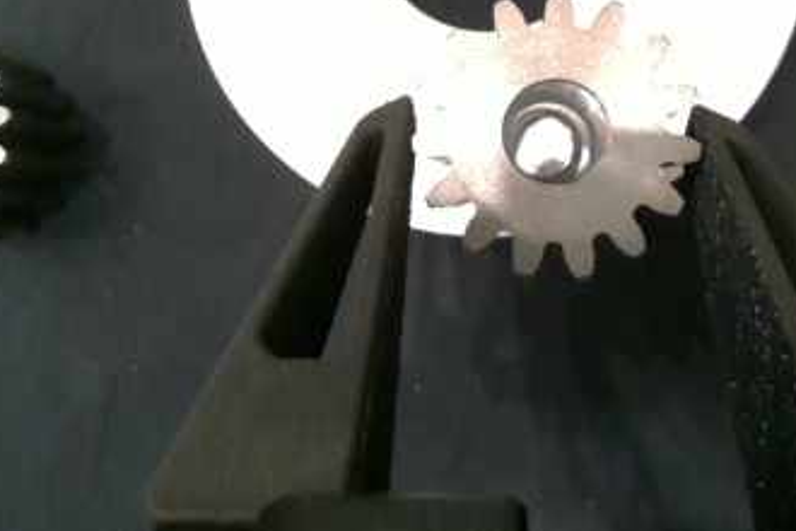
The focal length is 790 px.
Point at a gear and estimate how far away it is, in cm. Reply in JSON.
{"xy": [558, 112], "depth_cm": 11.4}
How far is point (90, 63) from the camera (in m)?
0.18
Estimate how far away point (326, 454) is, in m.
0.07
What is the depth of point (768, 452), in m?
0.09
